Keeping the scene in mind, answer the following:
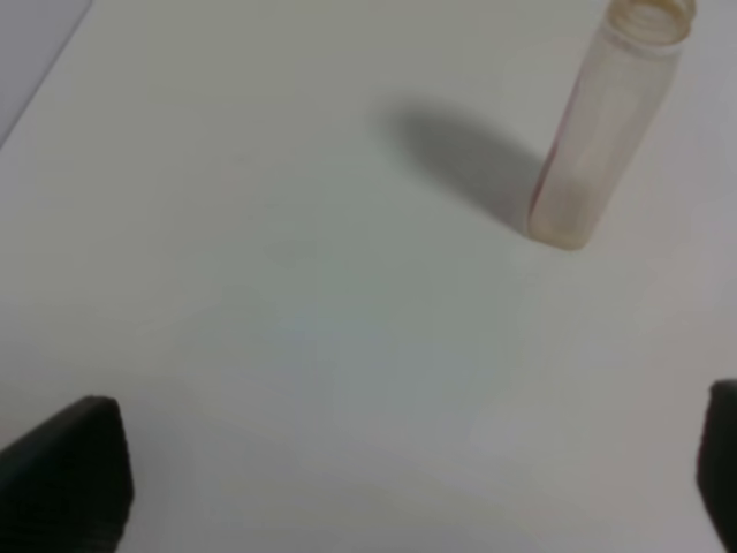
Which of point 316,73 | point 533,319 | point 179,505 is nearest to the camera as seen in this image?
point 179,505

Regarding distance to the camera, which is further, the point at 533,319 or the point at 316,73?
the point at 316,73

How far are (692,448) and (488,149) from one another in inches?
9.05

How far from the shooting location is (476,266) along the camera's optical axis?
43.2cm

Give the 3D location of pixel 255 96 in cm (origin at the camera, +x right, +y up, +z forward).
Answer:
(-8.5, 13.1, 49.8)

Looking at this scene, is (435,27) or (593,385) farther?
(435,27)

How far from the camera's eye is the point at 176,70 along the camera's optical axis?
0.51 metres

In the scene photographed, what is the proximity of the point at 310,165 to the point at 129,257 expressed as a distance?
0.13m

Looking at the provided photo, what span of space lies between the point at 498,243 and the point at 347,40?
0.21 m

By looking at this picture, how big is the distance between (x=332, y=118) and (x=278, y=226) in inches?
3.95

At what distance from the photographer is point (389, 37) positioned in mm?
543

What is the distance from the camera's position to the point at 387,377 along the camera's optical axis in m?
0.39

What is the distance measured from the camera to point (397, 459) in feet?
1.19

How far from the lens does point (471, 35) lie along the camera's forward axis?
0.55m

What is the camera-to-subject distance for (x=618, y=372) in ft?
1.30

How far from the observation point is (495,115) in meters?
0.50

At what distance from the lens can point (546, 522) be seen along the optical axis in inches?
13.71

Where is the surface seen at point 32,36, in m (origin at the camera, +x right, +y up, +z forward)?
(-0.233, 0.166, 0.479)

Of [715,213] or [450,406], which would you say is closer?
[450,406]

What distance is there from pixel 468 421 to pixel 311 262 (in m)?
0.13

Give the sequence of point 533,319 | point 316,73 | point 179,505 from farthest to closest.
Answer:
point 316,73 > point 533,319 > point 179,505

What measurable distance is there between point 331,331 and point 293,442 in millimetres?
70

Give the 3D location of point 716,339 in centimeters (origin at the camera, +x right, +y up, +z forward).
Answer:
(20.0, -3.4, 41.3)
